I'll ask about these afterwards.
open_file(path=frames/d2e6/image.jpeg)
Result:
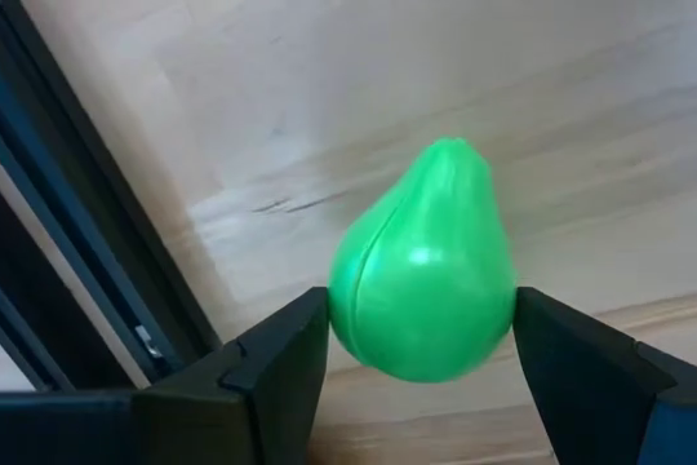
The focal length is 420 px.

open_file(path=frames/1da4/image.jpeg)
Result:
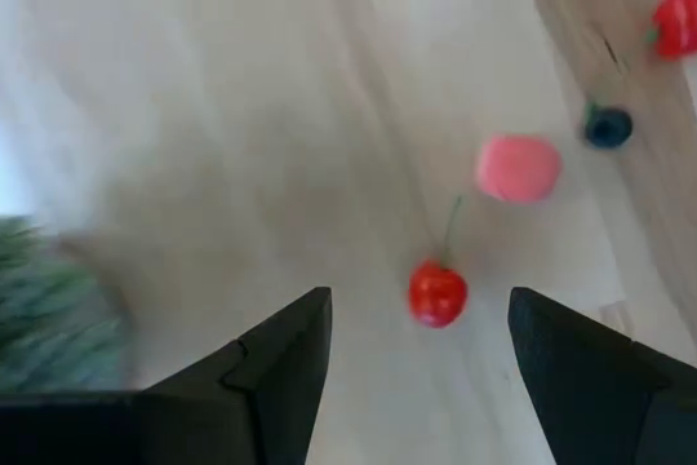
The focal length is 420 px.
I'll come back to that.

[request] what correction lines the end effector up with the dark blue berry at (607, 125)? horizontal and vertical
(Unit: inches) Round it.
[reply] Move the gripper 3in to the right and 2in up.
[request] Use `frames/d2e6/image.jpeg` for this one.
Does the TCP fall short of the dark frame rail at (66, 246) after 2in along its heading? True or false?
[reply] False.
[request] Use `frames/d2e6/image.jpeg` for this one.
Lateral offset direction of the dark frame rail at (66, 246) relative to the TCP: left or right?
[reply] Hmm, left.
